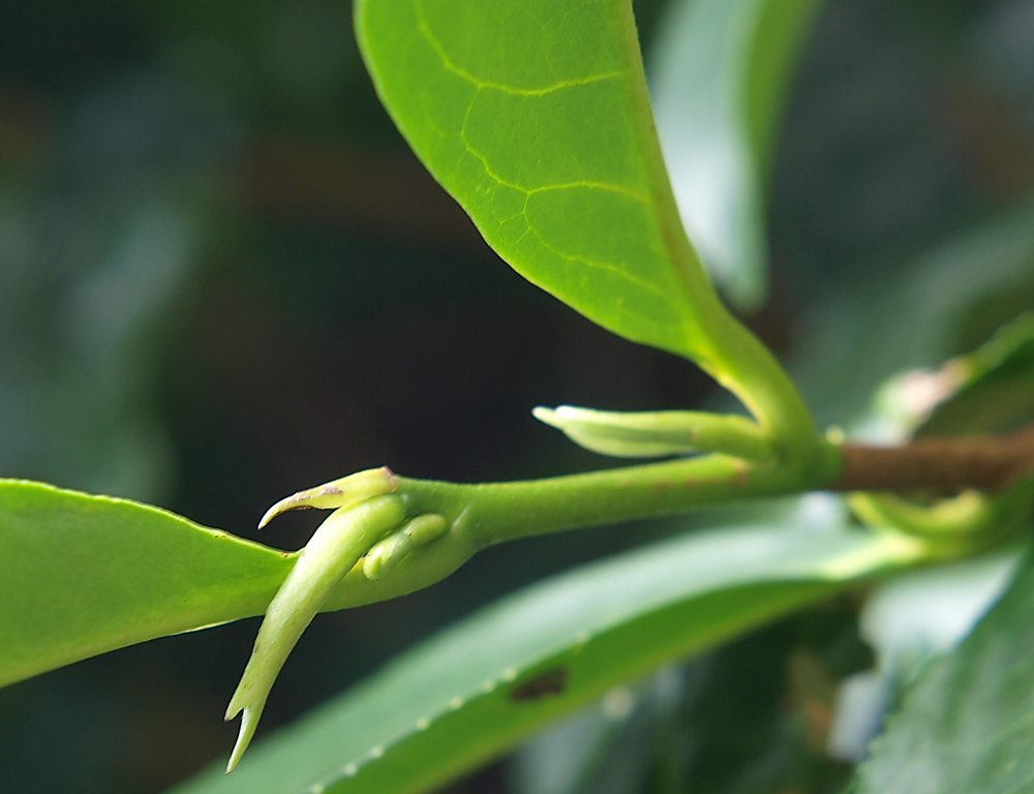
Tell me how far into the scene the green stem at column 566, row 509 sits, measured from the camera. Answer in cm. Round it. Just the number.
9
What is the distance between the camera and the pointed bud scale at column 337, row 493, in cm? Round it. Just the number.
9
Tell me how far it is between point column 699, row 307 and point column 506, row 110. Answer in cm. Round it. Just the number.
2
